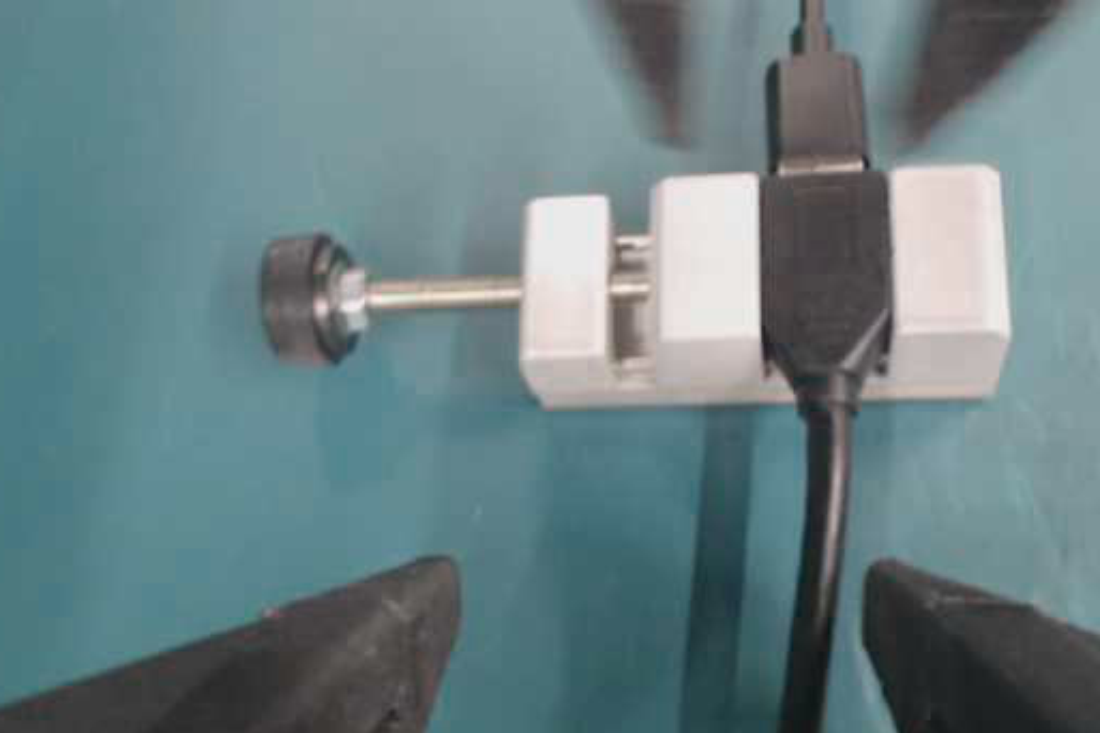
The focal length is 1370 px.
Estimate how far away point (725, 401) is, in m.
0.203
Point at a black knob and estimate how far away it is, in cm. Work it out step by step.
Location: (309, 333)
Endpoints: (304, 237), (312, 363)
Span in the image = √((312 − 304)² + (363 − 237)²) = 126 px
Actual span ≈ 1.8 cm
Depth = focal length × actual span / span in the image = 1370 × 1.8 / 126 = 19.6 cm
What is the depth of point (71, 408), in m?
0.223
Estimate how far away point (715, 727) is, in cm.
19.2
